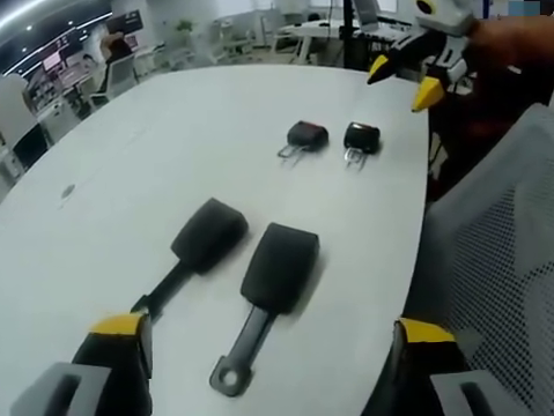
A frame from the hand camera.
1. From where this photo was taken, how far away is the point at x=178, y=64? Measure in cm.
327.4 cm.
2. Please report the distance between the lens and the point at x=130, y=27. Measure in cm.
285.2 cm.
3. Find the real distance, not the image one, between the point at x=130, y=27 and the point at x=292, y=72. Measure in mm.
4382 mm.
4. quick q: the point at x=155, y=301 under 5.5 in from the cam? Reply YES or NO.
NO.
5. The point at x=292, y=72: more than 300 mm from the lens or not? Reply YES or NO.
YES.
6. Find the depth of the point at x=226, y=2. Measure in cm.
317.5 cm.
